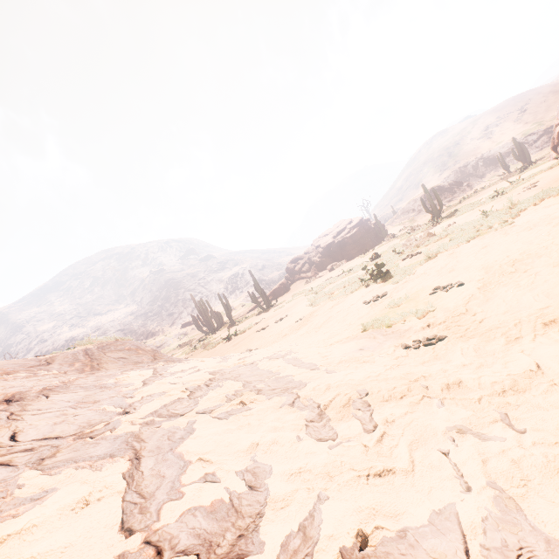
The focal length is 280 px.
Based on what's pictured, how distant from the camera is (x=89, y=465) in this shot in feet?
4.56

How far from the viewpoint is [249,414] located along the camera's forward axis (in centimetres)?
197

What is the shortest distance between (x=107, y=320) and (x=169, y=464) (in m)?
80.3

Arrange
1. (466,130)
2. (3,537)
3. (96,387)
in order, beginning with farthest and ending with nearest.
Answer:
(466,130), (96,387), (3,537)

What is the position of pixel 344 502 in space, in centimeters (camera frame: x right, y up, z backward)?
(25, -85, -107)

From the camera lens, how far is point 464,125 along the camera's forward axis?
77.4 metres

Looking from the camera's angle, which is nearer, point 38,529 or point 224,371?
point 38,529

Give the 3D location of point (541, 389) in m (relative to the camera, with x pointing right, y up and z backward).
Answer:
(1.61, -0.68, -1.71)

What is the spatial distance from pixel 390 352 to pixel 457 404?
1489mm

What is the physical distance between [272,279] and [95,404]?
2493 inches

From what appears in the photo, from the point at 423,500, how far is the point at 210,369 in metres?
3.17

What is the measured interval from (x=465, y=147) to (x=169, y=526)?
8423 centimetres

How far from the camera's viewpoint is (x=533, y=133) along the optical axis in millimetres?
49406

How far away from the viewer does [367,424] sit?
1.69 metres

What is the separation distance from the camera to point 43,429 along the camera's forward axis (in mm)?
1903

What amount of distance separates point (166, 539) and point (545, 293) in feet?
14.0

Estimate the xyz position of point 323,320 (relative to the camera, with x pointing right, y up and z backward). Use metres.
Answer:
(1.30, -1.20, -8.26)

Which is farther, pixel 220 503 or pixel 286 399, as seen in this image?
pixel 286 399

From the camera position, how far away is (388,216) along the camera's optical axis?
66.7 meters

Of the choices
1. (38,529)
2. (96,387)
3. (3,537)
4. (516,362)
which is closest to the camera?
(3,537)

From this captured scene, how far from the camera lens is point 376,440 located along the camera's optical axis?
1444mm

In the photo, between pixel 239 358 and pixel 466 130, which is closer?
pixel 239 358

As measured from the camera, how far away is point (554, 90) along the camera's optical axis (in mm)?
59344
